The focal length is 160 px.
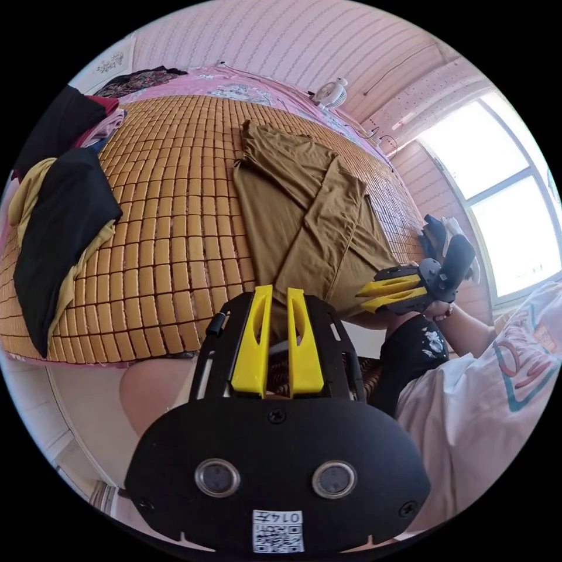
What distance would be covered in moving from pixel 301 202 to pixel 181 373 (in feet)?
1.24

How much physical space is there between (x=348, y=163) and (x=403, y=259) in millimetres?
436

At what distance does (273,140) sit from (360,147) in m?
0.73

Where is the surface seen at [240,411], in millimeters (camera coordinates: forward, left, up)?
(46, 15, -43)

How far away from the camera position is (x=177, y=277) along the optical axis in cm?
19.9

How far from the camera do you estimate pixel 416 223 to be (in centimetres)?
75.9

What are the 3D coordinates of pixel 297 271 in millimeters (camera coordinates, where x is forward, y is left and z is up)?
(289, -24, 27)

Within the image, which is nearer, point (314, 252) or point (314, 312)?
point (314, 312)

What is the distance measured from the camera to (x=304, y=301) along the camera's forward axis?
0.10 meters

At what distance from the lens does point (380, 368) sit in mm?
363

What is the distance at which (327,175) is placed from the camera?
41.3cm

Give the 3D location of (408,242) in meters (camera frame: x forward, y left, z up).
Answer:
(0.587, -0.548, 0.193)

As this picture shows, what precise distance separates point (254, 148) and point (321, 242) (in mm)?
278

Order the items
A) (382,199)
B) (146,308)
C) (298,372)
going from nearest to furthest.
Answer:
(298,372), (146,308), (382,199)

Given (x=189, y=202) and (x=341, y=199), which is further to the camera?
(x=341, y=199)

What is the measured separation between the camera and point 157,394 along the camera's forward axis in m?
0.15

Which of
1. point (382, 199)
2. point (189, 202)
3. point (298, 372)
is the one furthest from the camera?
point (382, 199)

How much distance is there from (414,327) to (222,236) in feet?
1.70

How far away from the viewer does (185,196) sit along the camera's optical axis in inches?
8.86

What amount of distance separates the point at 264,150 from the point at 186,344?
44.6 centimetres

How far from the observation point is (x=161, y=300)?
18.5 centimetres

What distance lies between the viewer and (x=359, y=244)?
38.1 centimetres
